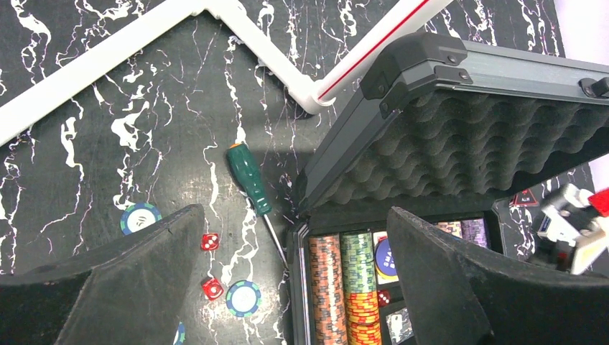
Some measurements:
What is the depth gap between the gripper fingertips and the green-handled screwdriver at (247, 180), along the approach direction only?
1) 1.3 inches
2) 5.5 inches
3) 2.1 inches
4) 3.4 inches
2
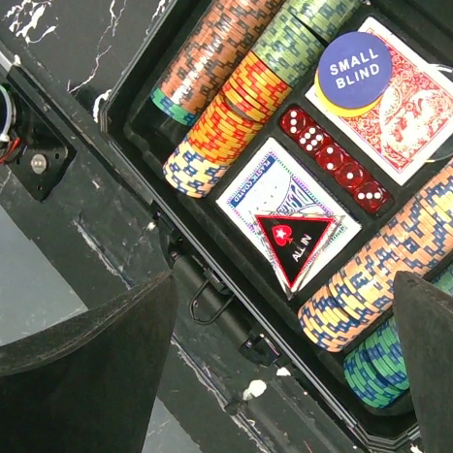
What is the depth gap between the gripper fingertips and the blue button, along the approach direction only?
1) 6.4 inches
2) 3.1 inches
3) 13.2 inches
1
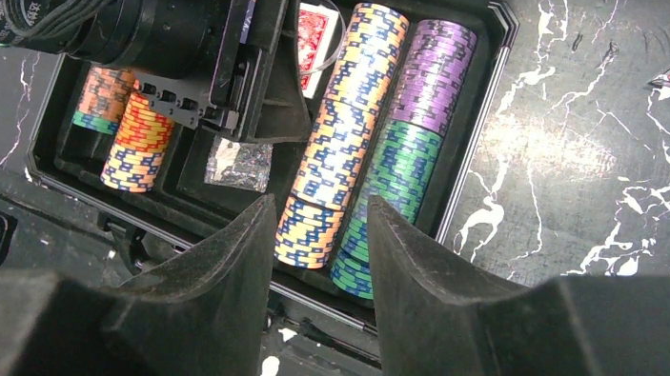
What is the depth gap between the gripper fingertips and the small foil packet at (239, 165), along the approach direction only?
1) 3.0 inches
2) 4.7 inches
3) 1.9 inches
2
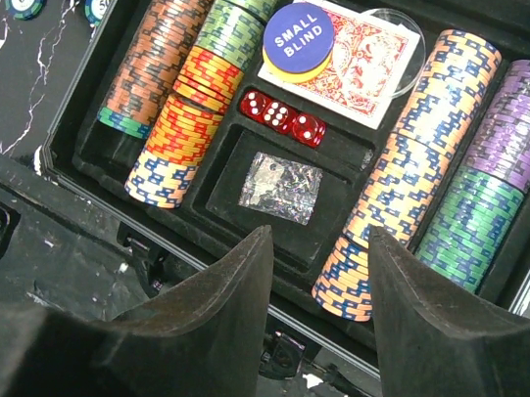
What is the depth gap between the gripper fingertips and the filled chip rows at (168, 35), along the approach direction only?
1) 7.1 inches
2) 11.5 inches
1
